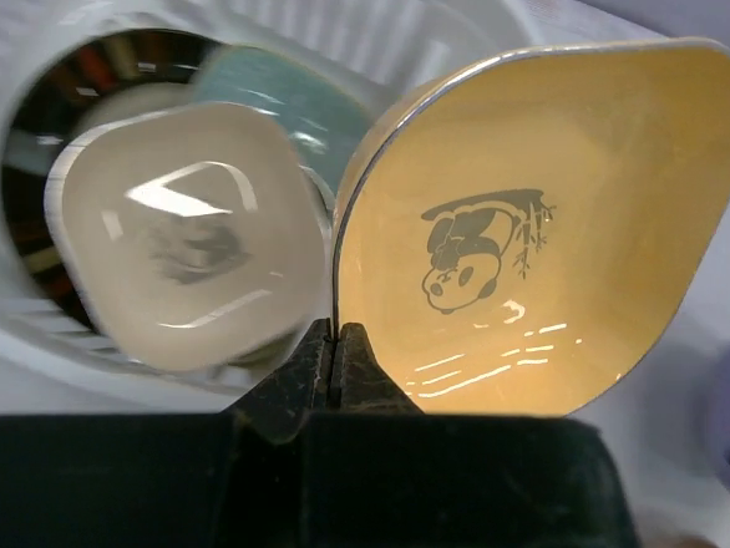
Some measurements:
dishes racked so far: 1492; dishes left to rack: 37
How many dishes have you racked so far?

1492 dishes

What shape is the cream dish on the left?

A square with rounded corners

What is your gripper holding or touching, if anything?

The edge of a yellow dish

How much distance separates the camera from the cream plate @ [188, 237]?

12.2 in

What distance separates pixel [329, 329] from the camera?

5.3 in

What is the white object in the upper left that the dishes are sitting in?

A white slatted basket or rack

